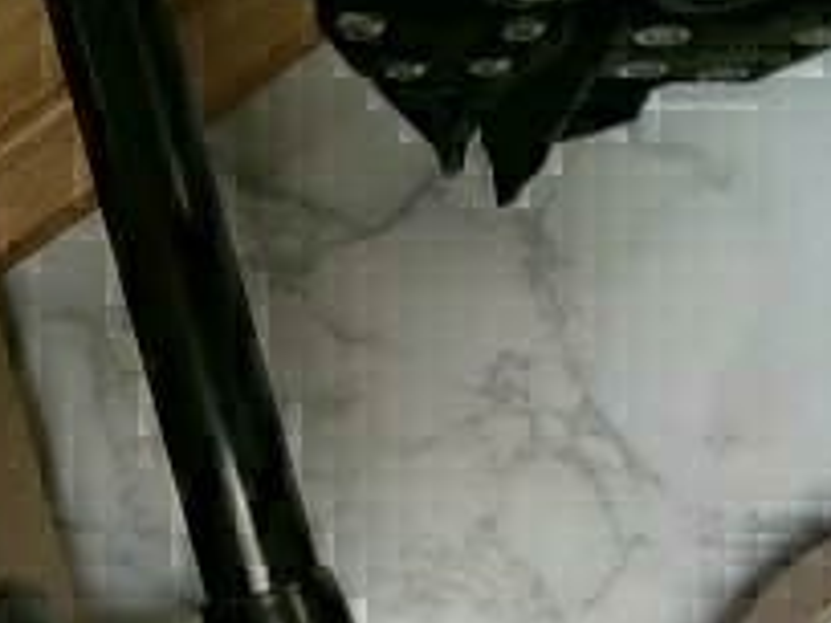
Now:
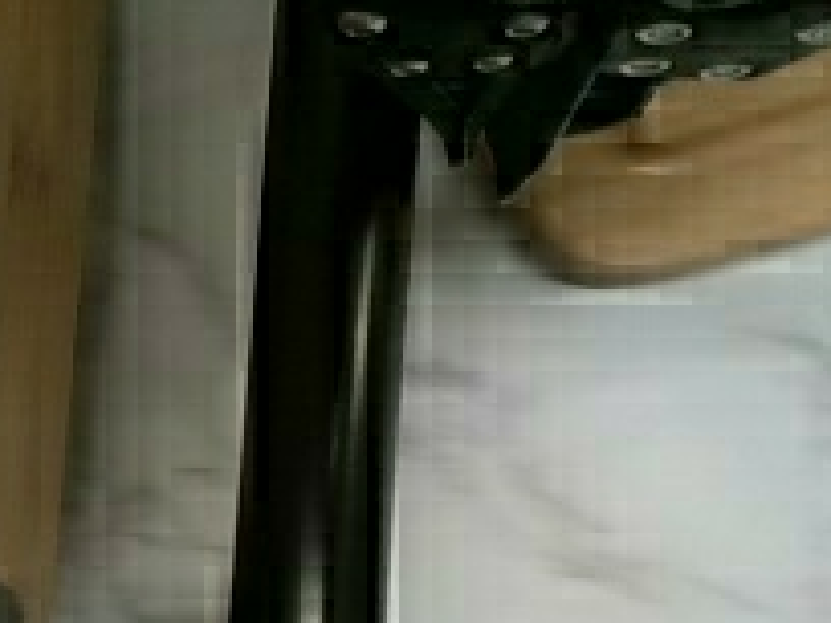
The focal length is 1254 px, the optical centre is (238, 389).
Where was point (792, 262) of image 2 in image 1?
[39, 256]
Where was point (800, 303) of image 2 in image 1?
[55, 286]
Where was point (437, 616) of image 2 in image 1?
out of view
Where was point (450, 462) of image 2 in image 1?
out of view
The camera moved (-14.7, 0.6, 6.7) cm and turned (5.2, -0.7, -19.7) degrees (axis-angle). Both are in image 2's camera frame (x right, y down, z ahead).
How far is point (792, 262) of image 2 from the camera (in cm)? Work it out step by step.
In image 1: (39, 256)
Lens distortion: small
Without the rotation = (39, 256) rotated by (-5.2, 0.7, 19.7) degrees = (93, 312)
Shift in x = 93 - 792 = -699 px
Pixels from centre = 93 - 238 = -145 px
Depth = (focal length × move right - pixels from centre × move ahead) / shift = (1254 × (-14.7) - (-145) × 6.7) / (-699) = (-18433.8 - (-971.5)) / (-699) = -17462.3 / (-699) = 25.0 cm
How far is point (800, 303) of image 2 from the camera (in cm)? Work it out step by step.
In image 1: (55, 286)
Lens distortion: small
Without the rotation = (55, 286) rotated by (-5.2, 0.7, 19.7) degrees = (97, 345)
Shift in x = 97 - 800 = -703 px
Pixels from centre = 97 - 238 = -141 px
Depth = (focal length × move right - pixels from centre × move ahead) / shift = (1254 × (-14.7) - (-141) × 6.7) / (-703) = (-18433.8 - (-944.7)) / (-703) = -17489.1 / (-703) = 24.9 cm
